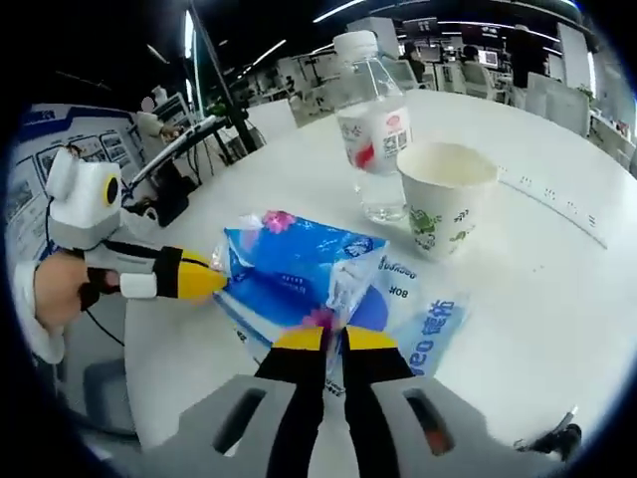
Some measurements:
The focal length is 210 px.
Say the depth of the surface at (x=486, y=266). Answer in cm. 14.0 cm
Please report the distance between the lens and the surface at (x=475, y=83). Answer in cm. 152.1 cm
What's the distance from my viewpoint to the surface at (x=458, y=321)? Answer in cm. 10.0 cm
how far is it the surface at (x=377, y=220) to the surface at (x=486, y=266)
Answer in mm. 118 mm
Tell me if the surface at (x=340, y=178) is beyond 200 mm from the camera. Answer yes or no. Yes
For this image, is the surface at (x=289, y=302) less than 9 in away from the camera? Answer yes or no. Yes
